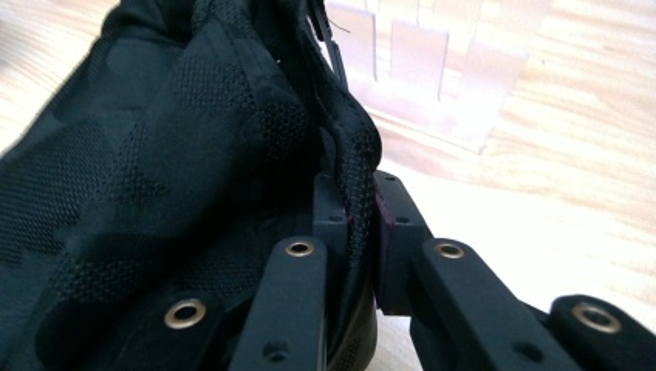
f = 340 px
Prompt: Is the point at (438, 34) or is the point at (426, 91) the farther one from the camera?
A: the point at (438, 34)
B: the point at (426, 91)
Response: B

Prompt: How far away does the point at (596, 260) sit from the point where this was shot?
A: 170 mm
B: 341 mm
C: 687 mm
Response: A

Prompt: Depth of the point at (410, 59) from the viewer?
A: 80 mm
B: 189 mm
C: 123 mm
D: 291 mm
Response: B

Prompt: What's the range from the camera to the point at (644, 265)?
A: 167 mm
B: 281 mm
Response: A

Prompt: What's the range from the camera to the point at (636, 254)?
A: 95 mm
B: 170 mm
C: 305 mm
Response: B

